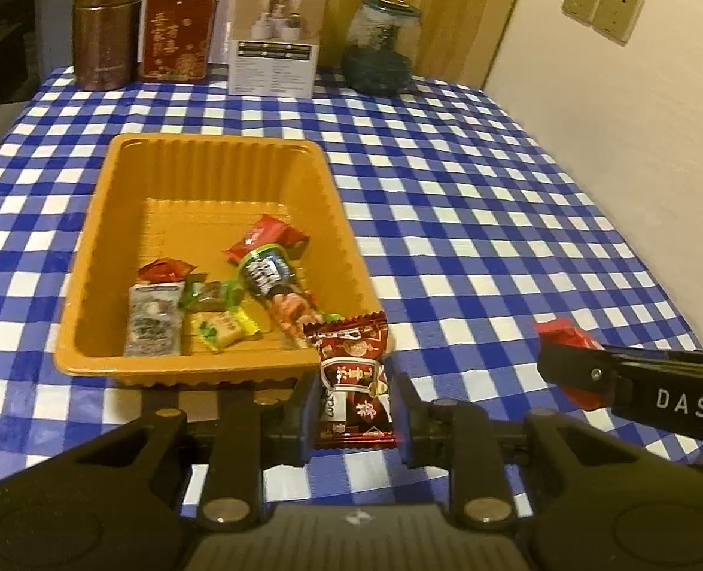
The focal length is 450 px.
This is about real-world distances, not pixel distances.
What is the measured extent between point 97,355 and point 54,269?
136 millimetres

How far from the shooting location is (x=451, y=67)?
2.682 feet

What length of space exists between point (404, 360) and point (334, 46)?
627 mm

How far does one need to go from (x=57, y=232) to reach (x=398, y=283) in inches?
13.10

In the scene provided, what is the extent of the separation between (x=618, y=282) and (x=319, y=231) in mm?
386

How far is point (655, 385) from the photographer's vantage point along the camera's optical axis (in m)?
0.129

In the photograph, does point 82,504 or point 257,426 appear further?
point 257,426

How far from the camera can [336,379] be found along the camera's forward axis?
0.506ft

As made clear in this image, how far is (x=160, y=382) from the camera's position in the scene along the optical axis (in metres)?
0.281

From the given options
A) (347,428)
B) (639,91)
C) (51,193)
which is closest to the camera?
(347,428)

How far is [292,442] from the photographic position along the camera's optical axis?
97mm

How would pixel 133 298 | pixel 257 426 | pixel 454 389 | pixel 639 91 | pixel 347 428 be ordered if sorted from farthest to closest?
1. pixel 639 91
2. pixel 454 389
3. pixel 133 298
4. pixel 347 428
5. pixel 257 426

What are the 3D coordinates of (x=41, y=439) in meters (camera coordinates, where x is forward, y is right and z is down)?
(0.233, -0.207, 0.104)

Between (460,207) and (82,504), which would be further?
(460,207)

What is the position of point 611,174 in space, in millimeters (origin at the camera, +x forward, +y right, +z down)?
(585, 398, -168)

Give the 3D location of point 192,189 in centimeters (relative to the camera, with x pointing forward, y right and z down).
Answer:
(42.8, -16.2, -9.7)

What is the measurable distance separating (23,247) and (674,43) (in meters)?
0.813

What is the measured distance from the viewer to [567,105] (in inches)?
25.75

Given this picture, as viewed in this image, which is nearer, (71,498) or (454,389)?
(71,498)

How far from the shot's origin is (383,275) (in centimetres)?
41.8

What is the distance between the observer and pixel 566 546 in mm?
49

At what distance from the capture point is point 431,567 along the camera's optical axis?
5.0 cm

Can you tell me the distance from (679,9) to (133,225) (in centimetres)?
72.9
